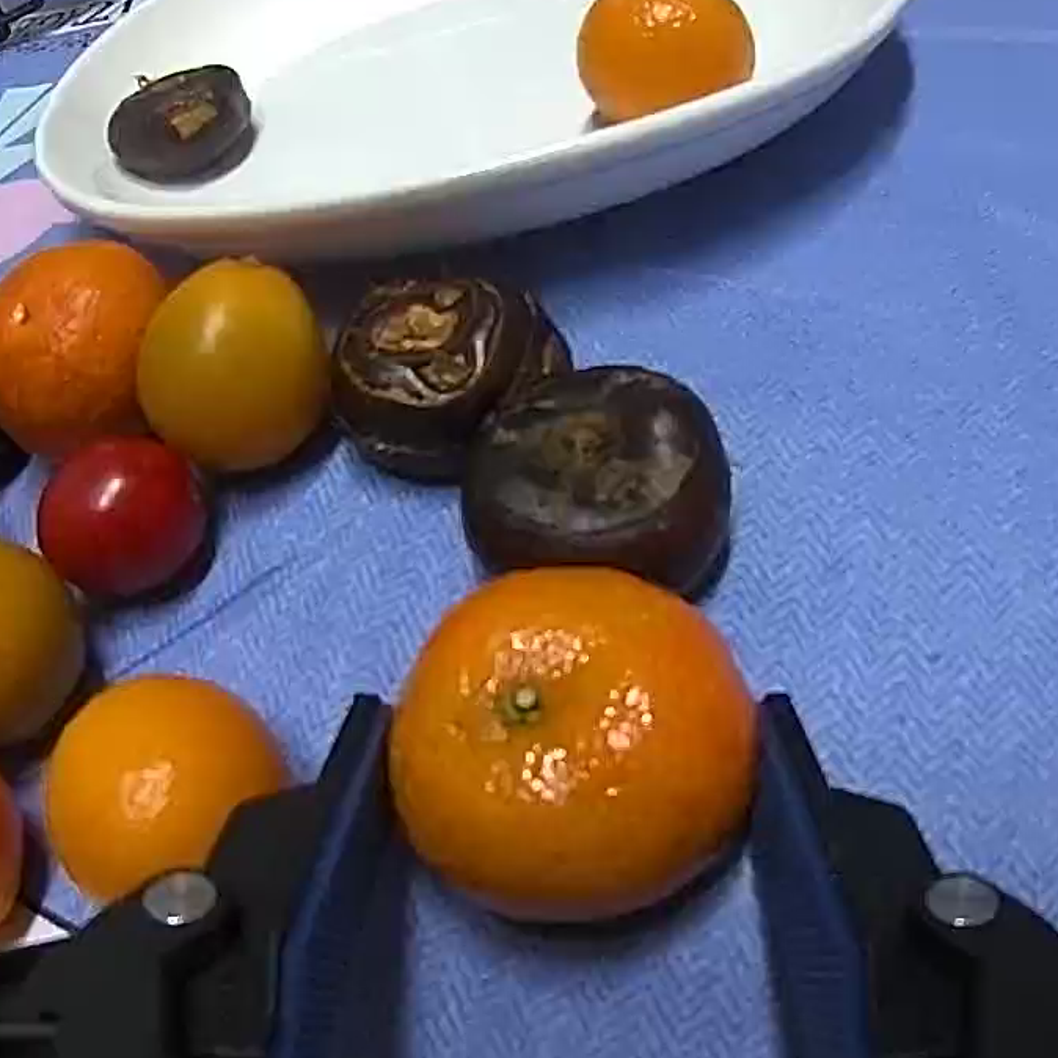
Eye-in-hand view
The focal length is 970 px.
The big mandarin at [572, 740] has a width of 0.04 m.
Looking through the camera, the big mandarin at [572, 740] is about 0.10 m away.
